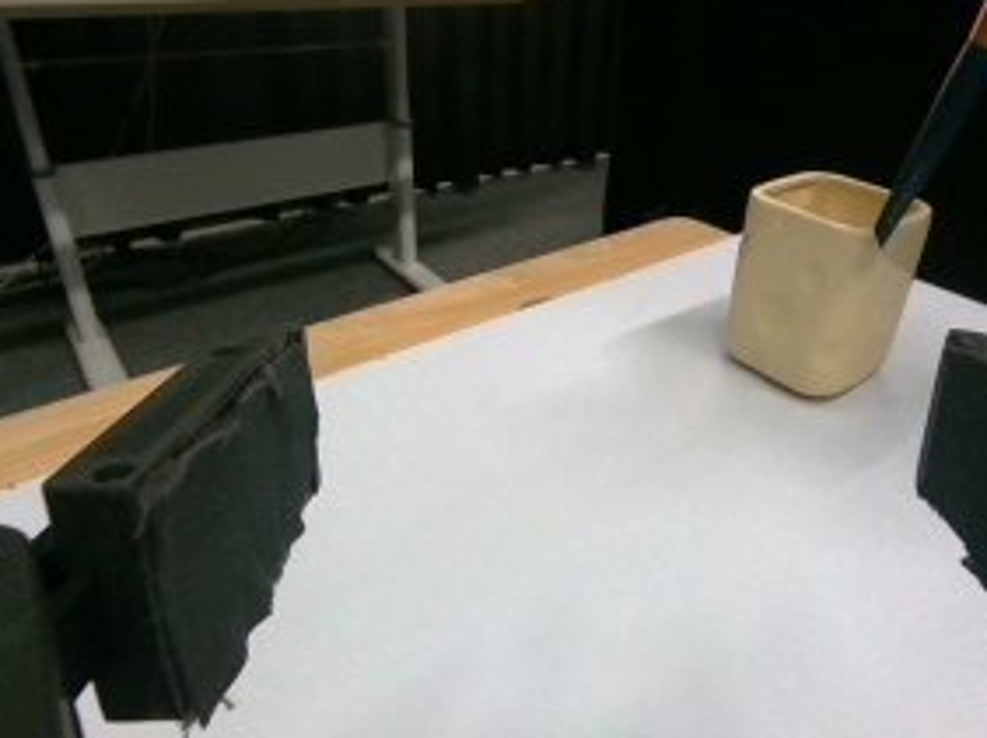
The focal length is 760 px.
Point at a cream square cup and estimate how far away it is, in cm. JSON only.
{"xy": [820, 292], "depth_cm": 41.7}
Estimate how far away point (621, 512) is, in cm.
36.1
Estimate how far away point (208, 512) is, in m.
0.070
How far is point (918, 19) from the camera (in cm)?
101.5
